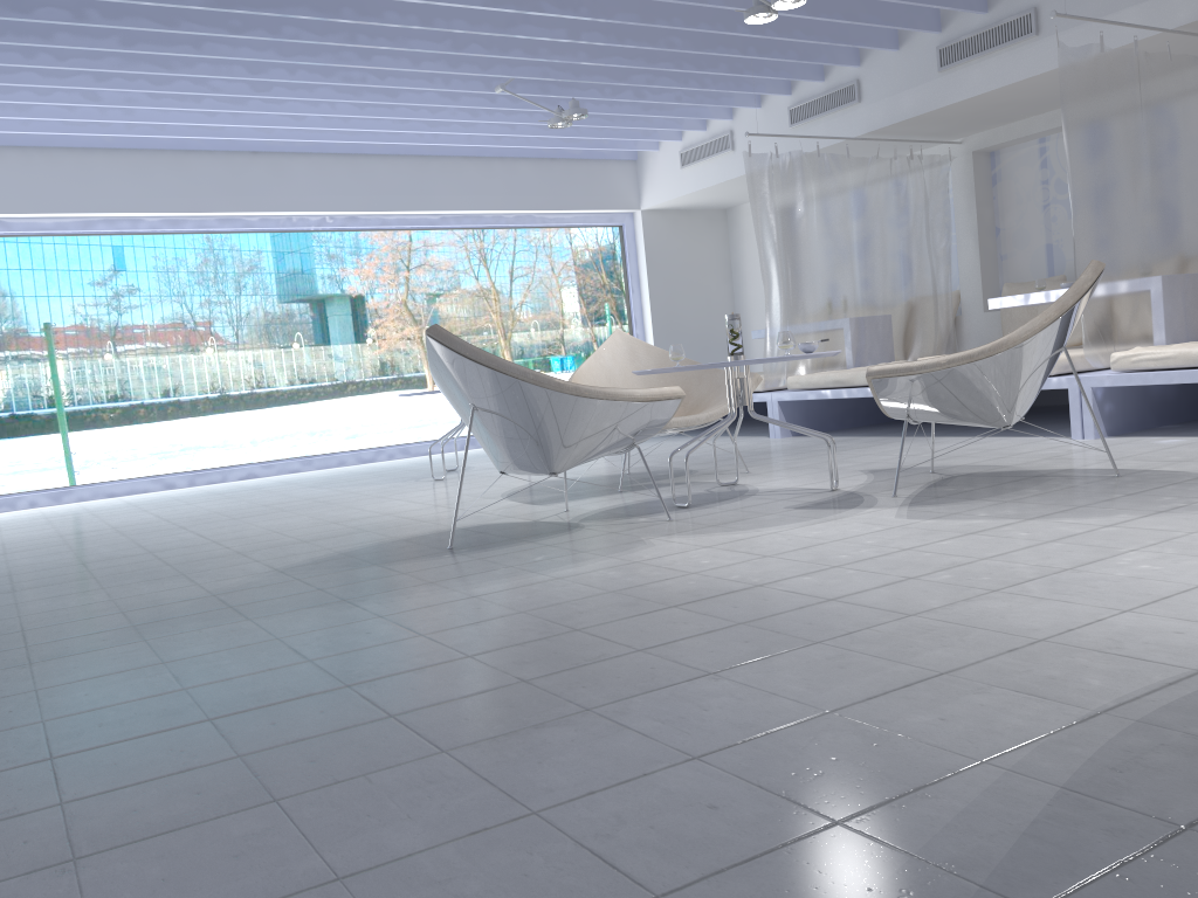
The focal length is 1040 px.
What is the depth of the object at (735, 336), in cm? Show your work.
Opposite edges: (733, 312), (736, 360)
Physical span ≈ 19.2 cm
Span in pixels = √((736 - 733)² + (360 - 312)²) = 48 px
Depth = focal length · physical span / span in pixels = 1040 · 19.2 / 48 = 416.0 cm
